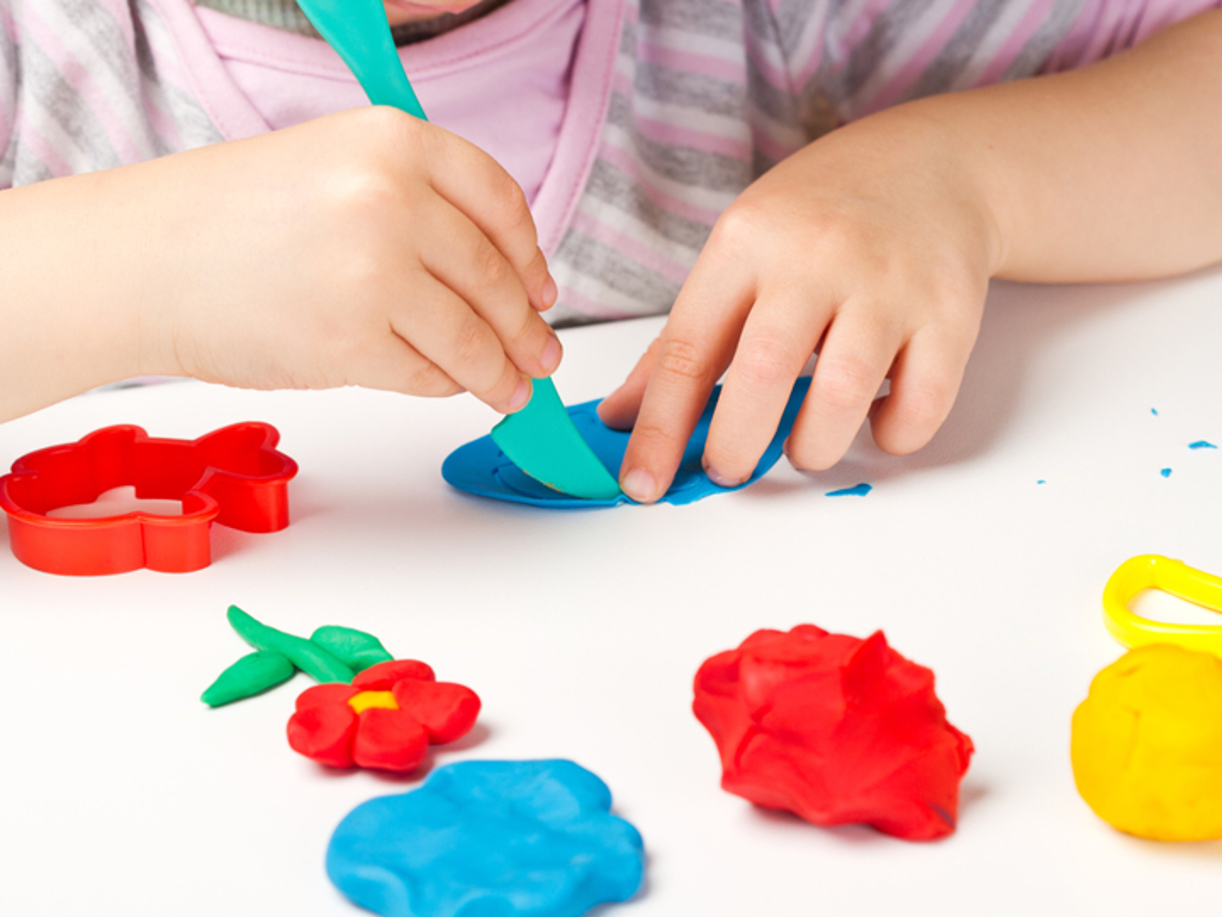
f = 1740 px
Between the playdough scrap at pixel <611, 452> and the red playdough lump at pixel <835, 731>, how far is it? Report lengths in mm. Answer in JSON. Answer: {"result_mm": 143}
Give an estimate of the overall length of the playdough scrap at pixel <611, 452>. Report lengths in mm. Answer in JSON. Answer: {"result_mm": 81}
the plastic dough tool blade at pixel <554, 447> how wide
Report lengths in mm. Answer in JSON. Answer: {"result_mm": 15}
